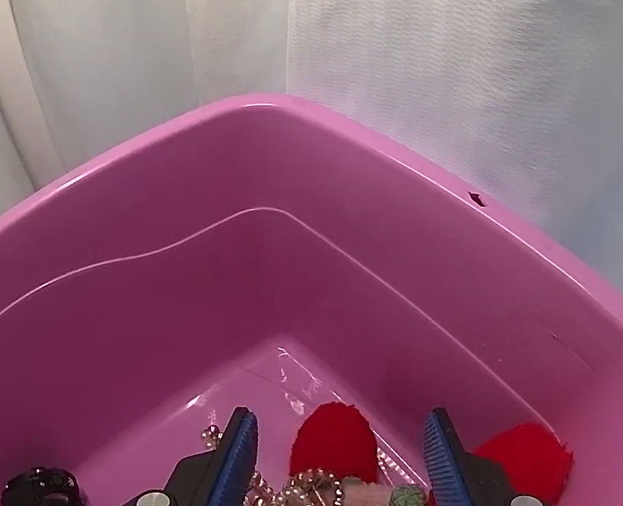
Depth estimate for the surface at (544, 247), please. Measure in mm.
About 137 mm from the camera.
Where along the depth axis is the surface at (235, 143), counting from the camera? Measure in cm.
Estimated at 22.5 cm.
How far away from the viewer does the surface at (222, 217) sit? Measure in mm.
That's 249 mm.
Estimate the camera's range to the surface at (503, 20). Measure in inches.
Maybe 4.2 in.
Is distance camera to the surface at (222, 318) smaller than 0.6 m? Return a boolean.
true
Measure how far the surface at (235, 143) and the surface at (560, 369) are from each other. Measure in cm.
Estimated: 18.6 cm.
